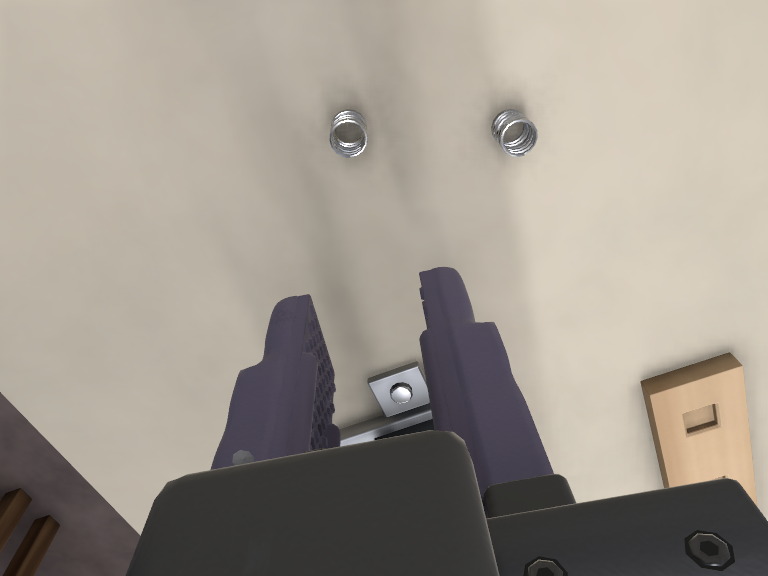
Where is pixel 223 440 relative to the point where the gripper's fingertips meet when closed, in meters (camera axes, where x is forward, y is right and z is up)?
(-0.050, -0.028, -0.019)

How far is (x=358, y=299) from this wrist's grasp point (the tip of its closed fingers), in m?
0.07

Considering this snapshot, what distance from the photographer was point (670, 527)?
0.07m

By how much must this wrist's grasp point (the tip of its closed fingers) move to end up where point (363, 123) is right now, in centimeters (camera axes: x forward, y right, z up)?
(2.9, -0.4, 6.4)

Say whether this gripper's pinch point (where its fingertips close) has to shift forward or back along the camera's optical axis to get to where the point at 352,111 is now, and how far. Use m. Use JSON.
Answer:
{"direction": "forward", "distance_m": 0.032}

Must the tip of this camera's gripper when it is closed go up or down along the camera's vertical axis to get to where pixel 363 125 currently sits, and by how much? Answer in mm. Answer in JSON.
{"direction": "up", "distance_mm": 62}

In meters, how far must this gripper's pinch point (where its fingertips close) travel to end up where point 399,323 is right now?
0.08

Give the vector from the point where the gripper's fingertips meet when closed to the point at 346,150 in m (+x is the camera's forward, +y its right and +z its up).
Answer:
(0.031, -0.010, 0.056)

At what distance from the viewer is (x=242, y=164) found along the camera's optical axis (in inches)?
7.86

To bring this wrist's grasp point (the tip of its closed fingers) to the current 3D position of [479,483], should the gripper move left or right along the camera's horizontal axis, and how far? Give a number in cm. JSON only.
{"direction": "right", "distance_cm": 1.7}

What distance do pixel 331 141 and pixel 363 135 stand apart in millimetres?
16

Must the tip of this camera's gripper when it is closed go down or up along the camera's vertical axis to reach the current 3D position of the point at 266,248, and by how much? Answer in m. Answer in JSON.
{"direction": "up", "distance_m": 0.025}

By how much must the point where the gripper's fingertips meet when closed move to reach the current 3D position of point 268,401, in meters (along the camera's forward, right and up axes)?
(-0.044, -0.021, -0.013)

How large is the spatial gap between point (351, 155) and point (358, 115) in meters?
0.01

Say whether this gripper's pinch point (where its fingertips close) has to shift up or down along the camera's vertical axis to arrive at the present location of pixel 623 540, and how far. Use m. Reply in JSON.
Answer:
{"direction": "down", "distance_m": 0.018}

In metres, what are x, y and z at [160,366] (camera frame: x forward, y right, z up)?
(0.241, -0.095, -0.033)

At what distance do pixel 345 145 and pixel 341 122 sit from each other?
0.02 m

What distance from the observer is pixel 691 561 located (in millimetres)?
61

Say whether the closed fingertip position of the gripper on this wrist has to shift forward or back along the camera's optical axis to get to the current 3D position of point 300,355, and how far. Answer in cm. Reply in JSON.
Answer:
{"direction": "back", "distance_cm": 3.0}

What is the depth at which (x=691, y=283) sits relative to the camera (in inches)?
9.15
